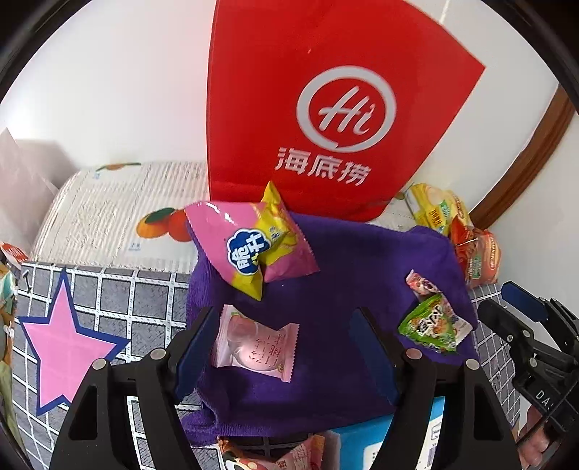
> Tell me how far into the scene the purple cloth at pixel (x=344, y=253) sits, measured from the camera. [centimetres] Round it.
Roughly 26 centimetres from the viewpoint.
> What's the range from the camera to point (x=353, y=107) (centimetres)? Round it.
Somewhere near 15 centimetres.
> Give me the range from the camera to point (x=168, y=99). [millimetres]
Roughly 208 millimetres from the viewpoint.
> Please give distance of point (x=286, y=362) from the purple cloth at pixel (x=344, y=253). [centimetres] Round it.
Roughly 14 centimetres in a straight line.
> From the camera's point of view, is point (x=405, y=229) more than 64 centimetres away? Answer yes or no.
no
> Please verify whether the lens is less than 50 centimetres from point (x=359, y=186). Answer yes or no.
yes
